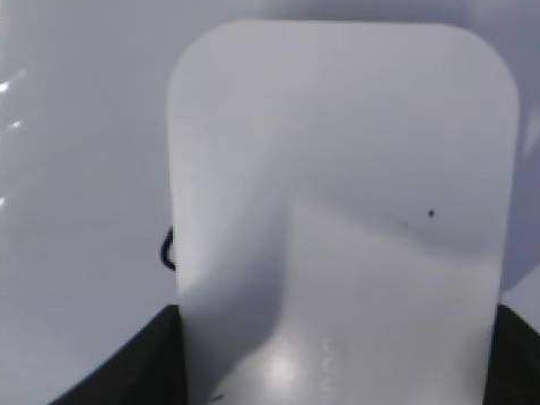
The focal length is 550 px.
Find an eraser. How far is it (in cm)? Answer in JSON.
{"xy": [342, 255], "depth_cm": 10.3}
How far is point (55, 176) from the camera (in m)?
0.138
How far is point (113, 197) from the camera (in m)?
0.139
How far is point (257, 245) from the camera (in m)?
0.103
